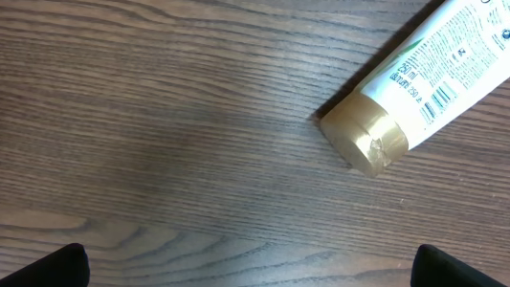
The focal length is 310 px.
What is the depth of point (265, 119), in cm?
21.7
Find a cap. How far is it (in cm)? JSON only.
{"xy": [362, 131], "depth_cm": 17.1}
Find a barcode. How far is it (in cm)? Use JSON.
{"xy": [445, 95], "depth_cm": 17.1}
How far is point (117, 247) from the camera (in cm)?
23.6
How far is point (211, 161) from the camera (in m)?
0.223
